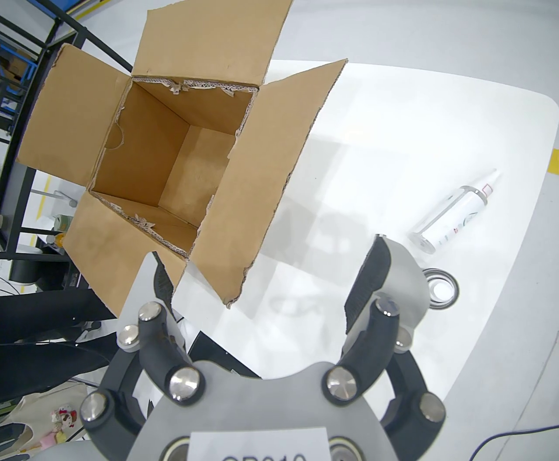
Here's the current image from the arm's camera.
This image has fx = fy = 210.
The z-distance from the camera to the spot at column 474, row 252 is 28 cm.
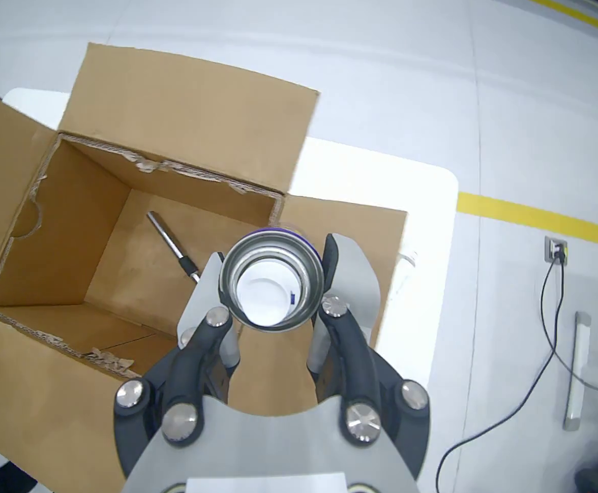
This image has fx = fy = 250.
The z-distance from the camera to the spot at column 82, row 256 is 36 cm.
